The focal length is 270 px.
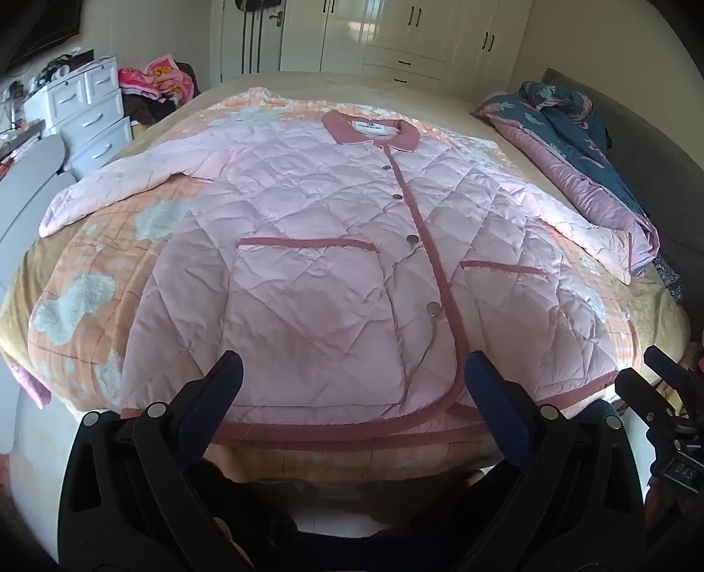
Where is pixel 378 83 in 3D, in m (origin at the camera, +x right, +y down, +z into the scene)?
(0.158, -1.167, 1.293)

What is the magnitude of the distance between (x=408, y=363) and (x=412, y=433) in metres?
0.060

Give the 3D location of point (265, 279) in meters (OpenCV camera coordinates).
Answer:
(-0.078, -0.001, 0.236)

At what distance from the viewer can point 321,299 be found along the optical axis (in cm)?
23.0

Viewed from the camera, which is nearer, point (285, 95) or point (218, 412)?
point (218, 412)

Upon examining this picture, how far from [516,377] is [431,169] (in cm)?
40.3

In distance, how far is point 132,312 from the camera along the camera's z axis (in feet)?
0.664

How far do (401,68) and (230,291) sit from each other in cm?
282.8

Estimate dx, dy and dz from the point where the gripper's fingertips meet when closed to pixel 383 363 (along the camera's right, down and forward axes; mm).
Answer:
(26, 32, 81)

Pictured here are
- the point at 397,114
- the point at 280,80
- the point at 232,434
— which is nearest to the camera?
the point at 232,434

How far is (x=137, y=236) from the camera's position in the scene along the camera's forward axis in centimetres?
28.0

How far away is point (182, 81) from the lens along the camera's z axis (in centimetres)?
135.6

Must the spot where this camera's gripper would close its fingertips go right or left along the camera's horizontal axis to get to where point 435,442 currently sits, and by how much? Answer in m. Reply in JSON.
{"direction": "right", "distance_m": 0.071}

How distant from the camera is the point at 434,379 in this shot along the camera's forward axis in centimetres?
21.1

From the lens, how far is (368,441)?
18.3 centimetres

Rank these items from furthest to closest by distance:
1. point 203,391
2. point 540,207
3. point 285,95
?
point 285,95, point 540,207, point 203,391

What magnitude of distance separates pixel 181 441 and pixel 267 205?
0.300m

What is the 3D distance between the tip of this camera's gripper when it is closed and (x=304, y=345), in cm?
8.7

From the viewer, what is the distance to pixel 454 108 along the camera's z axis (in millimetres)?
1181

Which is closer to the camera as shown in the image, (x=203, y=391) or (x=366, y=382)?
(x=203, y=391)

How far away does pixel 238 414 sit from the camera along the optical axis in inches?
6.78

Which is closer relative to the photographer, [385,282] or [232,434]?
[232,434]

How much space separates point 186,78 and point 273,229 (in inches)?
88.09

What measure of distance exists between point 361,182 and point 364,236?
13.8 centimetres

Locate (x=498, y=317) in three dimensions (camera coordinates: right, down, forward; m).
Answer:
(0.156, 0.039, 0.256)

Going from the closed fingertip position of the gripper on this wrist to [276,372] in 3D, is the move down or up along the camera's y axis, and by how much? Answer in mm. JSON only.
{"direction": "down", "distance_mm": 35}

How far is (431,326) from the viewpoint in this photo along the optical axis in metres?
0.242
